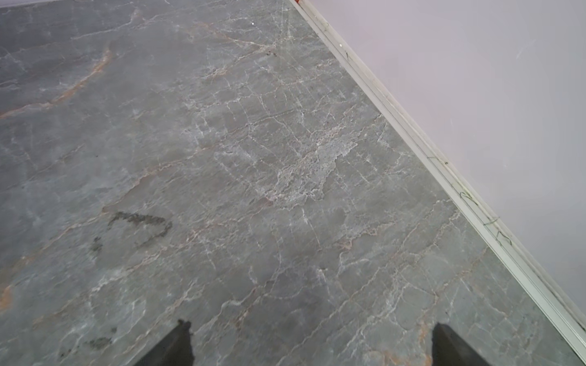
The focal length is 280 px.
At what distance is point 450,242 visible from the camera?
207 mm

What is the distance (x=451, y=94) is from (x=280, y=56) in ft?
0.594

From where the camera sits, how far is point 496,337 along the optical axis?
0.174 m

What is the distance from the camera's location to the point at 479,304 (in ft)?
0.606

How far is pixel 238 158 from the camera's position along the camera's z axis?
0.770 feet

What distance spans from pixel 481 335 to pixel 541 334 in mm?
44

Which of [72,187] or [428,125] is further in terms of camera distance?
[428,125]

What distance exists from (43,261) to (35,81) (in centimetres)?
16.9

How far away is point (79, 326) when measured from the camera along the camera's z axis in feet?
0.555

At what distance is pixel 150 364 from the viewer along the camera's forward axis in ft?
0.249

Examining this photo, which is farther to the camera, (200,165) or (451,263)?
(200,165)

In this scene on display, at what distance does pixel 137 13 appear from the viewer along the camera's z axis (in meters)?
0.325

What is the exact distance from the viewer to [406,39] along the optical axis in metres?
0.281

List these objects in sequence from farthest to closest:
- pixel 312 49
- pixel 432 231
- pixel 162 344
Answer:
pixel 312 49, pixel 432 231, pixel 162 344

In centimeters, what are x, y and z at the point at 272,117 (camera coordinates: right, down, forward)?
(-1.8, -5.8, 26.0)

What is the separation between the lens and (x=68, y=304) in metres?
0.175

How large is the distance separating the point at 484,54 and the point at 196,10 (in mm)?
311

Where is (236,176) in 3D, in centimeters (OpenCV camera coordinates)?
(-4.4, -0.5, 22.5)

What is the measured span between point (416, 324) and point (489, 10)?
22.6 cm

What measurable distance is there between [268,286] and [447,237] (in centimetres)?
14.2

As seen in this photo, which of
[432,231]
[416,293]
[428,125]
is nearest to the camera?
[416,293]

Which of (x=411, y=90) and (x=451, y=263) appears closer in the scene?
(x=451, y=263)

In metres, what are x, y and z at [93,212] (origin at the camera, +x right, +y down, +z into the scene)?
(-0.140, 0.020, 0.204)
